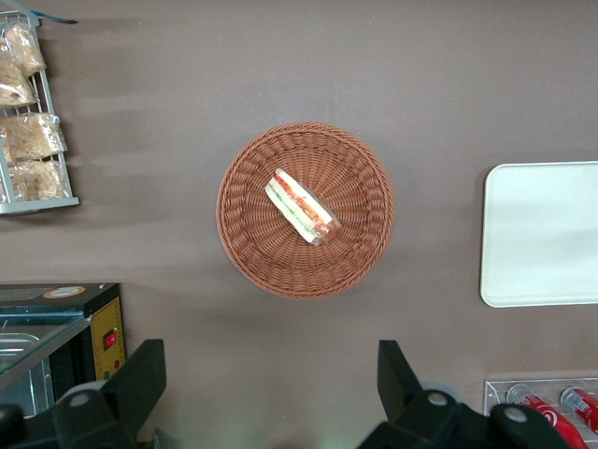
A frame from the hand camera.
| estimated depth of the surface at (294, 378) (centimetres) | 66.7 |
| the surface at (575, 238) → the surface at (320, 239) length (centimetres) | 45.6 |
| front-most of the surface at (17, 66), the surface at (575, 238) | surface at (17, 66) |
